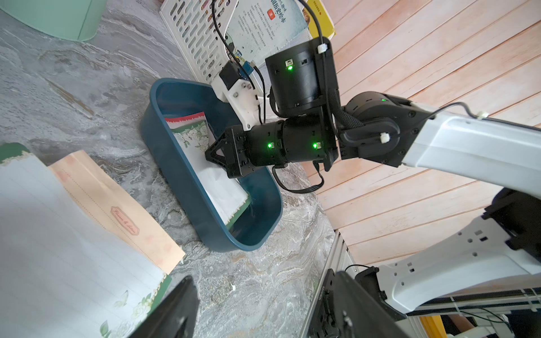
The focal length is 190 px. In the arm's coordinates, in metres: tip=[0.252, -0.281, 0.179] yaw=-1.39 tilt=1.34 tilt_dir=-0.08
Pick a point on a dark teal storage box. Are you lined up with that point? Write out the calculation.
Dark teal storage box: at (179, 97)
Going straight down, the gripper lands at: (134, 317)
Offset right in the image ~ -0.064 m (as if seen from straight overhead; perspective puts the point's pixel right of the landing spot)
Offset up in the image ~ 0.243 m
Image right, in the arm's axes = (cos(yaw), sin(yaw)) = (cos(-1.39), sin(-1.39)) = (0.180, -0.984)
Image up, in the arm's axes = (-sin(yaw), cos(yaw)) = (0.984, 0.180)
Move = offset right * image right + offset up * image up = -0.064 * (0.180, -0.984) + 0.243 * (0.984, 0.180) = (0.228, 0.107) m
Goal = tip + move = (0.252, -0.281) + (0.228, 0.107) = (0.480, -0.174) m
Distance to move = sqrt(0.228**2 + 0.107**2) = 0.252 m
Lined up (within 0.02 m)? 0.252 >= 0.02, so no
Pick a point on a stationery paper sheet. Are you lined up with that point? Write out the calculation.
Stationery paper sheet: at (79, 285)
Going straight down, the gripper lands at: (134, 317)
Offset right in the image ~ -0.055 m
Offset up in the image ~ 0.011 m
Image right, in the arm's axes = (cos(yaw), sin(yaw)) = (cos(-1.39), sin(-1.39)) = (0.180, -0.984)
Image up, in the arm's axes = (-sin(yaw), cos(yaw)) = (0.984, 0.180)
Move = offset right * image right + offset up * image up = -0.055 * (0.180, -0.984) + 0.011 * (0.984, 0.180) = (0.001, 0.056) m
Goal = tip + move = (0.252, -0.281) + (0.001, 0.056) = (0.253, -0.225) m
Distance to move = sqrt(0.001**2 + 0.056**2) = 0.056 m
Lined up (within 0.02 m)? 0.056 >= 0.02, so no
